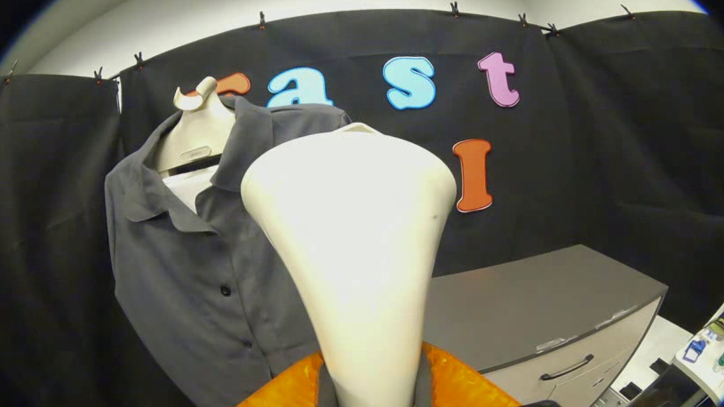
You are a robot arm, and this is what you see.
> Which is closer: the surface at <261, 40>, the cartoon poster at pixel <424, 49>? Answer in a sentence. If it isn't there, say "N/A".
N/A
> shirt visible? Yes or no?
yes
